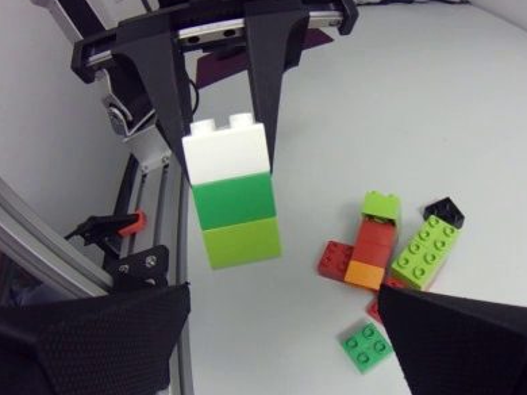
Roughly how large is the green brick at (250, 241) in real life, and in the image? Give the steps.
Physical size ≈ 3.0 cm
Endpoints: (207, 250), (278, 236)
Size in the image = √((278 − 207)² + (250 − 236)²) = 72 px
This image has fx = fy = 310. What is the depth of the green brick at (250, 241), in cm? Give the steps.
Distance = focal length × physical size ÷ size in the image = 310 × 3.0 ÷ 72 = 12.9 cm
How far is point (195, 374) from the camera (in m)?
0.262
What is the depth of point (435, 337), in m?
0.068
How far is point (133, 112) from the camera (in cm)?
38.7
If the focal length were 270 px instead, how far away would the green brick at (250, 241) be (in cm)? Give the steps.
Distance = focal length × physical size ÷ size in the image = 270 × 3.0 ÷ 72 = 11.2 cm
